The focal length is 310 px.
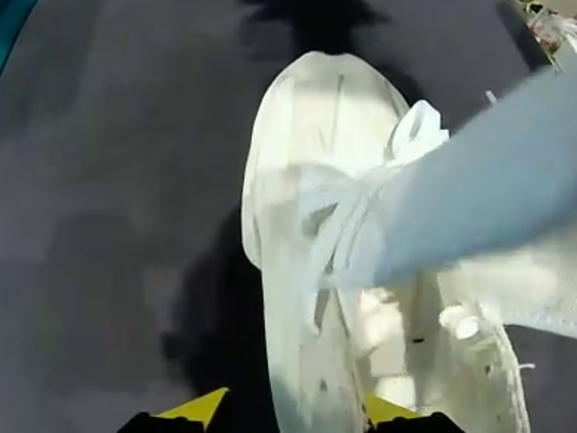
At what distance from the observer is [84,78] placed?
0.206m

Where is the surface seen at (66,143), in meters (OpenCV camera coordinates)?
(-0.168, -0.064, 0.191)

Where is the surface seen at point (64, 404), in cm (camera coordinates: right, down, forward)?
(-16.1, 12.2, 14.6)

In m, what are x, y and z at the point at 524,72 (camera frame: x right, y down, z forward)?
(0.239, -0.164, 0.229)

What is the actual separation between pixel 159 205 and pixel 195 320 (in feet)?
0.240

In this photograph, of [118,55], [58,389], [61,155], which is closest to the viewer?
[58,389]

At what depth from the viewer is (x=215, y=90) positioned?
20.2 cm

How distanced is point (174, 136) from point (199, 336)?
0.128m

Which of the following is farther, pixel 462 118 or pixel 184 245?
pixel 462 118

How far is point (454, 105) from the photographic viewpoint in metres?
0.208

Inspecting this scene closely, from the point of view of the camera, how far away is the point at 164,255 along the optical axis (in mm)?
174

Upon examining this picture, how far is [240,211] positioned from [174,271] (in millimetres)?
53

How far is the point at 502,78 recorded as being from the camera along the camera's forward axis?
0.729 ft

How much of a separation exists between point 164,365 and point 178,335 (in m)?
0.022

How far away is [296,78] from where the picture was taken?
0.197m

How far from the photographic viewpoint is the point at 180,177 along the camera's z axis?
0.185 meters

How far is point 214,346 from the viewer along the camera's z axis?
16.2 cm

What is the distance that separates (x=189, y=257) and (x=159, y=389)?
0.273 ft

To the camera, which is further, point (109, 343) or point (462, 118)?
point (462, 118)

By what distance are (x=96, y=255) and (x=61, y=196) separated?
0.058m

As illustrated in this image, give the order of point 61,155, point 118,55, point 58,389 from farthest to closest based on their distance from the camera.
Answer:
point 118,55, point 61,155, point 58,389

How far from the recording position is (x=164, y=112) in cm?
19.7
